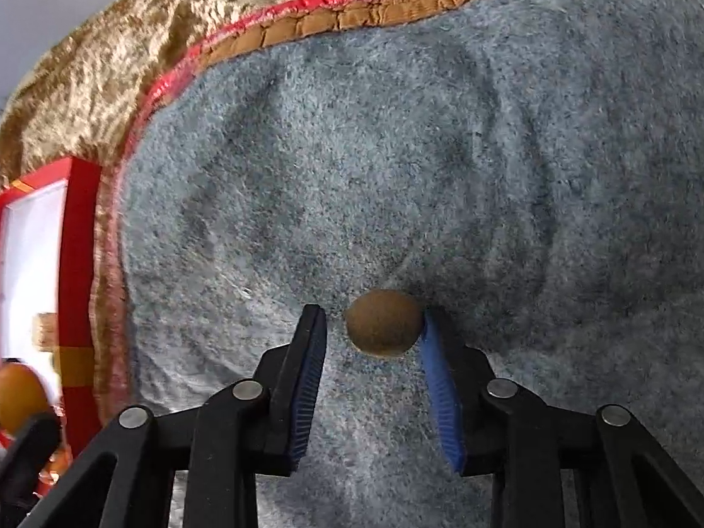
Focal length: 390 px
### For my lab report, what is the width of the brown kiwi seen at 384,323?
2.3 cm

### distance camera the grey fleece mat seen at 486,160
10.7 cm

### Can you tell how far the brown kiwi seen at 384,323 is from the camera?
10.7 cm

